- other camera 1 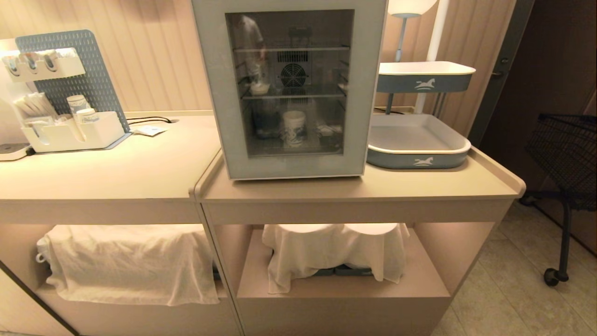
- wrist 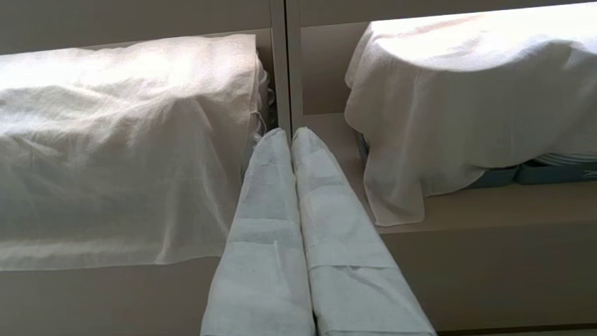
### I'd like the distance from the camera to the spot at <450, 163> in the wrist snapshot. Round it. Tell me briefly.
About 0.84 m.

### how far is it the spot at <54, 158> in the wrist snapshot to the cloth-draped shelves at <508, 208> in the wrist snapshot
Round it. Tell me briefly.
Roughly 0.81 m in a straight line.

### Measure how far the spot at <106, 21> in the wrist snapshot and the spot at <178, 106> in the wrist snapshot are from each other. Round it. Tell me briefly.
I get 0.25 m.

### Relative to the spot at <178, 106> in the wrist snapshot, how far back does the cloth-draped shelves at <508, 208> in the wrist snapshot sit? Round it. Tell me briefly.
Around 0.12 m deeper.

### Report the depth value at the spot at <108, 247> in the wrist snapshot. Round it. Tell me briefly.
Around 0.81 m.

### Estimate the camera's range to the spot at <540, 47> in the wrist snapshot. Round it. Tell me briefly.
It's 0.76 m away.

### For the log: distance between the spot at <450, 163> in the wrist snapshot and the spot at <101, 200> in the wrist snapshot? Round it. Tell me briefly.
It comes to 0.62 m.

